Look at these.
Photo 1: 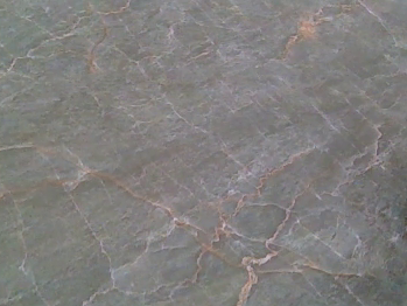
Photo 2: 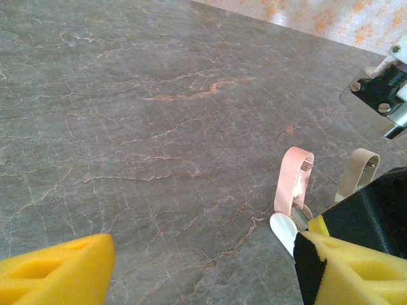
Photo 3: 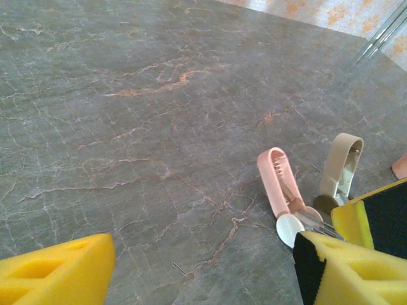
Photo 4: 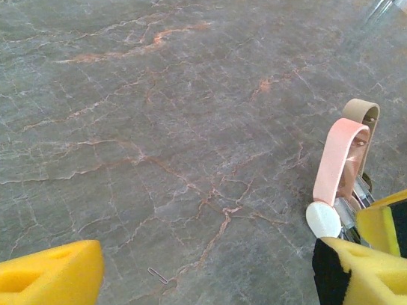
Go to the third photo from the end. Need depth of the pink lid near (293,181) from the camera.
19.2 cm
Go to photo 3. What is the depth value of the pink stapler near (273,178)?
19.2 cm
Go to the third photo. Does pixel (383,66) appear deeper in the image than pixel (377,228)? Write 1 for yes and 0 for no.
1
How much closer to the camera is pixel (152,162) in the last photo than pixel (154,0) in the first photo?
3.9 cm
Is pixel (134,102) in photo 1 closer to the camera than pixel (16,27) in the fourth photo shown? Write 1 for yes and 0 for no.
1
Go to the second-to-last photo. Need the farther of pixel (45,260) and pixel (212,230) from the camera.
pixel (212,230)
